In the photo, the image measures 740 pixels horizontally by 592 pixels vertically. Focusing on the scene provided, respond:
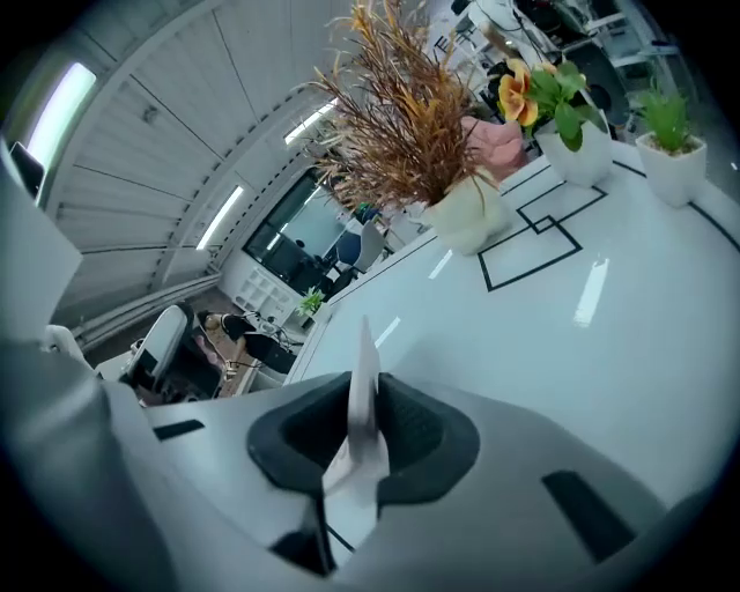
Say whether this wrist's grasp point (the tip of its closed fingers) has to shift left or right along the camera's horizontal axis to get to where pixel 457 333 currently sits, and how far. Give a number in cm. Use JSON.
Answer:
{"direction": "right", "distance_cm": 9.3}

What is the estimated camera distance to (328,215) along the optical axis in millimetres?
4168

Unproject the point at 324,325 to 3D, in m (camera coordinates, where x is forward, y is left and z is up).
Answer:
(0.477, 0.127, -0.098)

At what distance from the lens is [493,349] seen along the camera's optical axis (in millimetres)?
120

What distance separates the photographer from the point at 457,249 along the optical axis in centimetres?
20.6

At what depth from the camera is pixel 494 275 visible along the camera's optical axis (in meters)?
0.160

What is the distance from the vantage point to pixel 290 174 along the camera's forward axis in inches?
137.58

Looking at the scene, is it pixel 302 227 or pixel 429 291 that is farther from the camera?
pixel 302 227

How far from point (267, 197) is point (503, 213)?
4682mm

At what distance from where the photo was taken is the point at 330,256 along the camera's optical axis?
431.9cm

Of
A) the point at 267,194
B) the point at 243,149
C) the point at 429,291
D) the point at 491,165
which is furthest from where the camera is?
the point at 267,194

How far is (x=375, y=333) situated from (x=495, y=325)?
6.78 inches

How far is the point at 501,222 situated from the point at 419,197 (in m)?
0.105

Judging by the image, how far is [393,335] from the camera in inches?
9.02

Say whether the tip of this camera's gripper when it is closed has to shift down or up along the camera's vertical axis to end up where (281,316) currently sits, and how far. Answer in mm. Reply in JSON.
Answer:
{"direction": "down", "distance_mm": 557}

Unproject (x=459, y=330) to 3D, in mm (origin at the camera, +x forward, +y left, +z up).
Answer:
(157, -88, -39)

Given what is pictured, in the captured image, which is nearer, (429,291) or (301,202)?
(429,291)

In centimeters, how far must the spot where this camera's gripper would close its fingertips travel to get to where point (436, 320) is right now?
11.8

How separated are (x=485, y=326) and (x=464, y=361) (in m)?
0.036

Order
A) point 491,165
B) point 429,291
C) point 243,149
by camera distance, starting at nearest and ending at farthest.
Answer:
1. point 429,291
2. point 491,165
3. point 243,149

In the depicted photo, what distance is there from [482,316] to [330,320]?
391 millimetres

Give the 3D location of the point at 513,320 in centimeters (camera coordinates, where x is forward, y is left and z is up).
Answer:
(11.9, -11.9, -2.5)

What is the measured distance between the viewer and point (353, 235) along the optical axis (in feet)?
7.234

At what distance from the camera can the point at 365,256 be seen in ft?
4.661

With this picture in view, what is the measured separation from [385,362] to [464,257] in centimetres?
17.2

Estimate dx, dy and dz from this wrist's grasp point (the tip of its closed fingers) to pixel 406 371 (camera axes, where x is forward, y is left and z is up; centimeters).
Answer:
(6.9, -4.6, -3.4)

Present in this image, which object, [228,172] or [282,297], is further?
[282,297]
